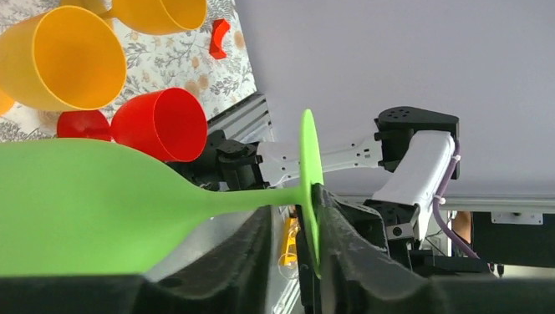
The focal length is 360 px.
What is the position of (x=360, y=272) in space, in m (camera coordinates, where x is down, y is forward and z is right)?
(0.025, 0.075, 0.018)

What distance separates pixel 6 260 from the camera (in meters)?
0.150

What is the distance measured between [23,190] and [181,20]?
1.118ft

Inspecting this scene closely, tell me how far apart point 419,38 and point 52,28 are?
63.9 cm

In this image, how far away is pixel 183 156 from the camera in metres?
0.419

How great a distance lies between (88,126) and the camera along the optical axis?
0.485m

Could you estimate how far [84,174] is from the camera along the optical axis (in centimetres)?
16.4

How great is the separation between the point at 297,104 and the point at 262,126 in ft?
0.333

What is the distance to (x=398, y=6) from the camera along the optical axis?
2.333 feet

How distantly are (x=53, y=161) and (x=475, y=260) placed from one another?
0.311 meters

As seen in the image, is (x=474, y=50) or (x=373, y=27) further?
(x=373, y=27)

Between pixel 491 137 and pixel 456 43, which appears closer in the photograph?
pixel 456 43

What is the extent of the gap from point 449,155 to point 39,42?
1.538 feet

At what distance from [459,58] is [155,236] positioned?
0.730 m

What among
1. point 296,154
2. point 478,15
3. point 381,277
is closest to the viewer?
point 381,277

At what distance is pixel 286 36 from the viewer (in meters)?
0.832

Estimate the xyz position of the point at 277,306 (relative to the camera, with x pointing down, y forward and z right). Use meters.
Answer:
(0.390, 0.928, 0.002)

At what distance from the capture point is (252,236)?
0.105 m

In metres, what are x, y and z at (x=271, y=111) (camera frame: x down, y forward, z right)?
(-0.117, 0.937, -0.014)

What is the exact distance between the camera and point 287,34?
0.830m

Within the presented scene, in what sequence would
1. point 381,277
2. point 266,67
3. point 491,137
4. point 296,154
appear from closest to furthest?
point 381,277, point 296,154, point 491,137, point 266,67

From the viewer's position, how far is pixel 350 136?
58.4 cm
